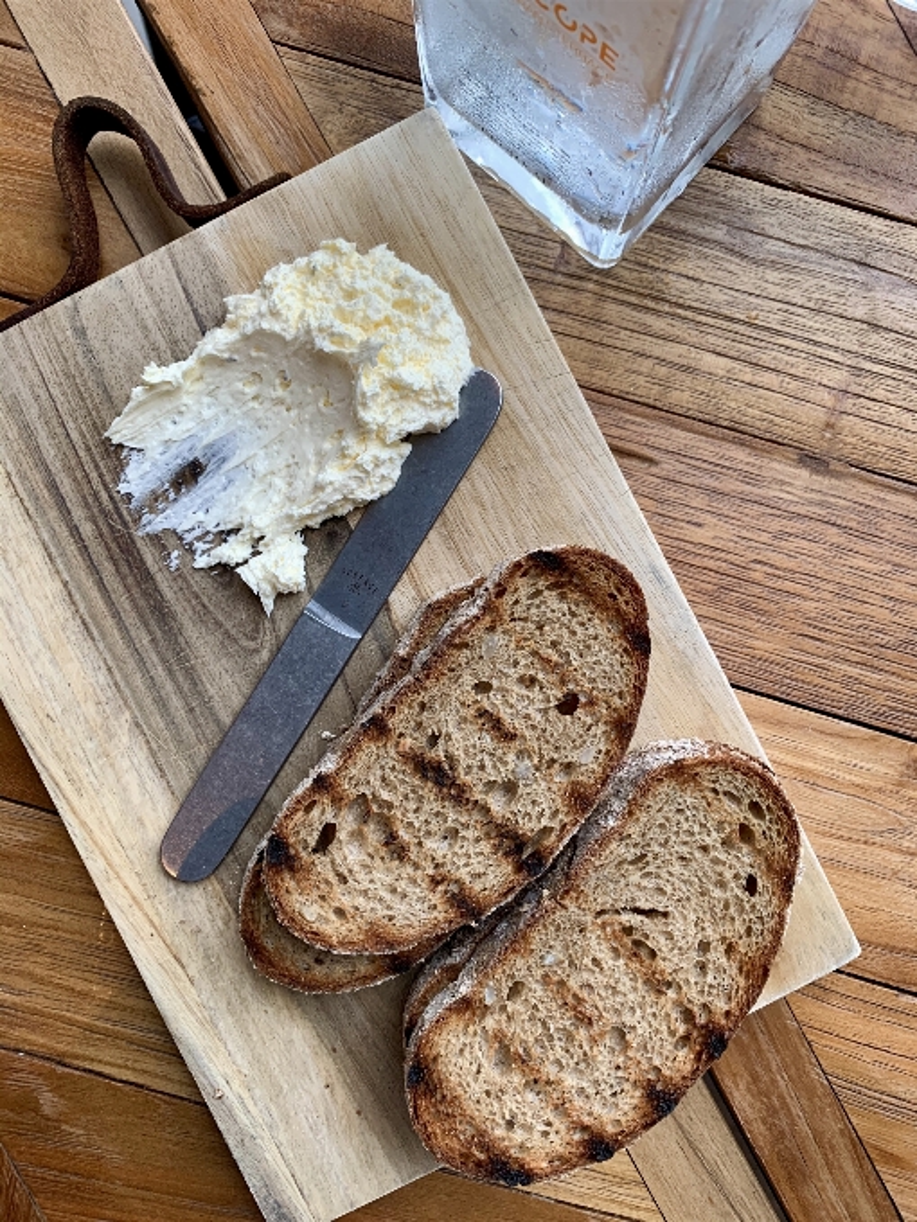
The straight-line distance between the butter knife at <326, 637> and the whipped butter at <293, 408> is 6.6 cm.
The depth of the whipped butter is 48.1 cm.
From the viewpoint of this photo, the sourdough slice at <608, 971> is 47.9 cm away.
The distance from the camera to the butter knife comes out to 48.5 cm.
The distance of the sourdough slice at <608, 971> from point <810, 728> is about 9.9 cm.
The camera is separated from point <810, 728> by 51.3 cm.
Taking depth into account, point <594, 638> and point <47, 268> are 20.0 cm apart.
